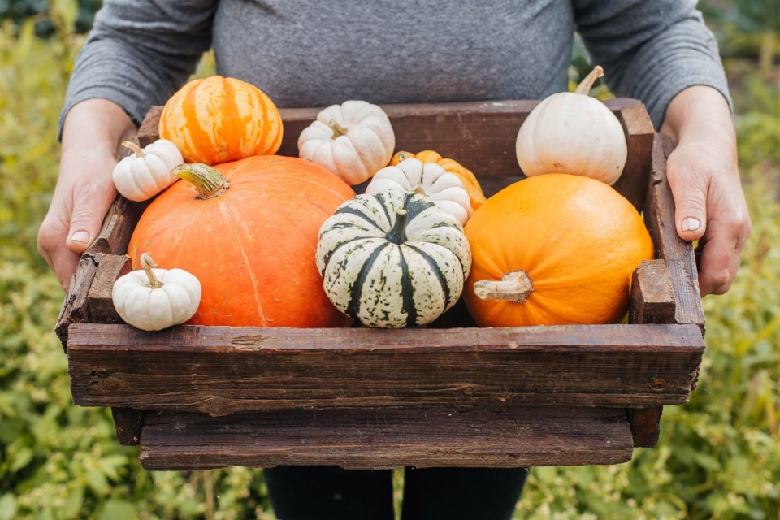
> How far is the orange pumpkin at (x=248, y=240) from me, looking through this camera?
Roughly 87.9 cm
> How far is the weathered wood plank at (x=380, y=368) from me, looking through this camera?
Roughly 81.9 cm
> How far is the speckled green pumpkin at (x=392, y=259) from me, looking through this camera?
Roughly 82.4 cm
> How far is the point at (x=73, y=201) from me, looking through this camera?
Roughly 96.8 cm
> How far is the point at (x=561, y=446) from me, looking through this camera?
Roughly 83.8 cm
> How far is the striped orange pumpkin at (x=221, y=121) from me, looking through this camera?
Roughly 93.8 cm
